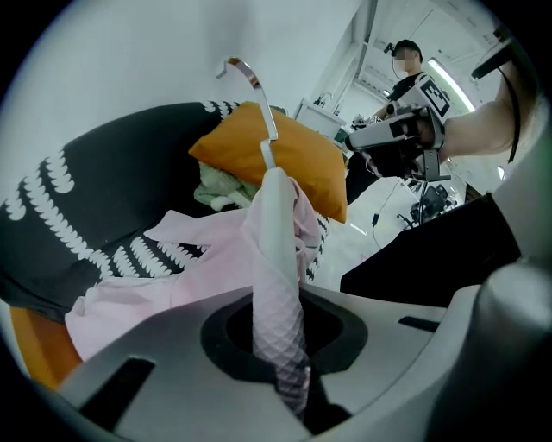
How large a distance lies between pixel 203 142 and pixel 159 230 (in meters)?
0.272

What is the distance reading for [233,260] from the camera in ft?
0.954

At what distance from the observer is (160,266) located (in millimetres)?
246

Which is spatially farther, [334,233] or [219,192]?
[334,233]

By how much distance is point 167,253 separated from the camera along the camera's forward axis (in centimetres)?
27.0

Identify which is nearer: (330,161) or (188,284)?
(188,284)

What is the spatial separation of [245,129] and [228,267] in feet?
1.173

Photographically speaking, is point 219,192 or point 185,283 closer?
point 185,283

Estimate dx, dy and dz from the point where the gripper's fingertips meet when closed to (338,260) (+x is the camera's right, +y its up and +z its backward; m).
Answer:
(0.505, -0.275, -0.883)

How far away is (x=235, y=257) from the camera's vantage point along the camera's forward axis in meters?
0.296

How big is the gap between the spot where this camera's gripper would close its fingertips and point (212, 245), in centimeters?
26.2

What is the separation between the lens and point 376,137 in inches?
4.86

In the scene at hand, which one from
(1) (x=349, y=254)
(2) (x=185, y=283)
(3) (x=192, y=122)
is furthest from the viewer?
(1) (x=349, y=254)

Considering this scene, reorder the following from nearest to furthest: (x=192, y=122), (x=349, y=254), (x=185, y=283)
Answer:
1. (x=185, y=283)
2. (x=192, y=122)
3. (x=349, y=254)

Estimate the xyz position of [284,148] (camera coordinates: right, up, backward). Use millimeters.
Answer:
(20, 198, -326)

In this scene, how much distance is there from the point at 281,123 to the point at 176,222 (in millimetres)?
438

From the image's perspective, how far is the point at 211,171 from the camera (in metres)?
0.347

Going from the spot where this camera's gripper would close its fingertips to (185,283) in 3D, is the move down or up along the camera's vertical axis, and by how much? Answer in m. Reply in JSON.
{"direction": "down", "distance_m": 0.074}

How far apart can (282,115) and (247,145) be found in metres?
0.228

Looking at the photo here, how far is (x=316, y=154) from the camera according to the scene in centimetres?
35.8

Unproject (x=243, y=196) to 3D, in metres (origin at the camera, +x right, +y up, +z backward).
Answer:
(-0.111, 0.082, -0.426)

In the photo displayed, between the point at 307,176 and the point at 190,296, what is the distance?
39.7cm

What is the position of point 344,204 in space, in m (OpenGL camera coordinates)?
(0.214, 0.053, -0.381)

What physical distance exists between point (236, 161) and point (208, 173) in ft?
0.332

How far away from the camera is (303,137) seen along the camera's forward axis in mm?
359

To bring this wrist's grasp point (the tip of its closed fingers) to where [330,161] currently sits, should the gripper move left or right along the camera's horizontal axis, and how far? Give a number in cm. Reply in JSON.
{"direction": "right", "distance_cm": 16.5}

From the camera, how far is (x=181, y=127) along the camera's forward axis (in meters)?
0.275
